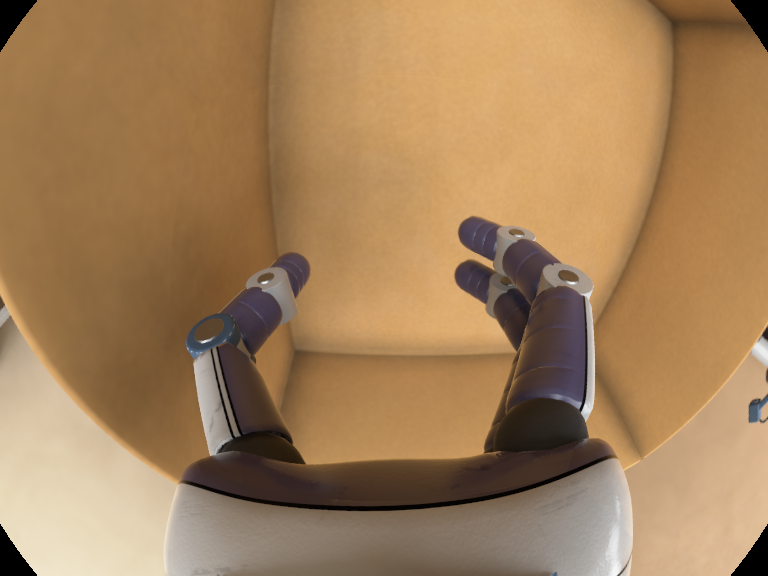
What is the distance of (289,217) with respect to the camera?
0.741 feet

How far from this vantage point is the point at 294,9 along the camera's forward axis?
122mm

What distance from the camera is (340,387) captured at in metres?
0.281

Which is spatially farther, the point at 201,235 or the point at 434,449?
the point at 434,449

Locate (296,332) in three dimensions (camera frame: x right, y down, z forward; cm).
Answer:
(-10.3, 5.2, 30.5)

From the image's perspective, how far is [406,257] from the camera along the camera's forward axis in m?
0.253

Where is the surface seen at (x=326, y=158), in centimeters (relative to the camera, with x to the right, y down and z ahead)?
(-4.6, -10.4, 19.9)

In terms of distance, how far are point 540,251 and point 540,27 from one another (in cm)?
22.6

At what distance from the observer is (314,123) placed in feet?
0.595

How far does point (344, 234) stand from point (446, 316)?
14.4cm

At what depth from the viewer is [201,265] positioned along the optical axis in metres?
0.117

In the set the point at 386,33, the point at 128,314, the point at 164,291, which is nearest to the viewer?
the point at 128,314

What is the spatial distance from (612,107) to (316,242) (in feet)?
1.084

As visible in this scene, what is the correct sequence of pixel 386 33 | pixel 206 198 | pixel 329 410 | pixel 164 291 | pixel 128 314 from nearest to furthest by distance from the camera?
pixel 128 314 < pixel 164 291 < pixel 206 198 < pixel 386 33 < pixel 329 410

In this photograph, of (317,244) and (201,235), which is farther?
(317,244)

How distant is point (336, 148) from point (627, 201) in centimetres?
32.1

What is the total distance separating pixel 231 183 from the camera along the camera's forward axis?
139 mm

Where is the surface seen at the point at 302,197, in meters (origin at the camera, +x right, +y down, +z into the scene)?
(-0.070, -0.077, 0.216)

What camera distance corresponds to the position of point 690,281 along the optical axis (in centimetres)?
15.6

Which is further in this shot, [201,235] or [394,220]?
[394,220]

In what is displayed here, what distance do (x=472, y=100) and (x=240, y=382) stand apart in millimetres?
233

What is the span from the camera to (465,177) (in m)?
0.210

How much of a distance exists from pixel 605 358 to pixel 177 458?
1.510 feet
